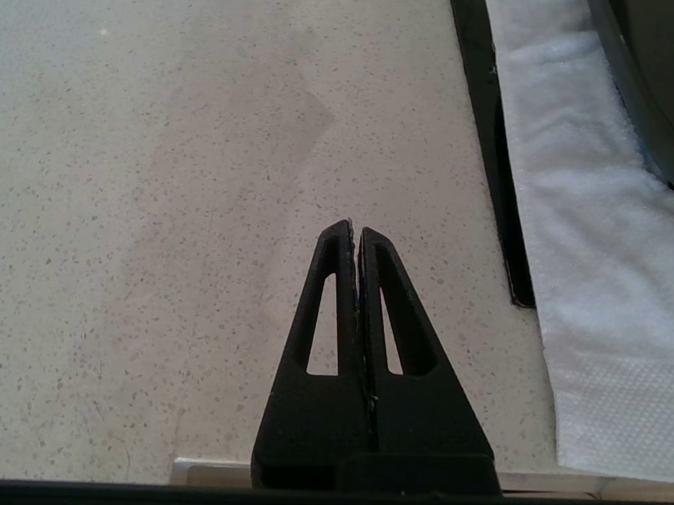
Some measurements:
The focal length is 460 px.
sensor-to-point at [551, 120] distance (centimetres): 35.6
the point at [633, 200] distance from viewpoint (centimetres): 32.5
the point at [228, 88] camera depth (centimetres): 38.1
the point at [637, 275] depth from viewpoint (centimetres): 30.6
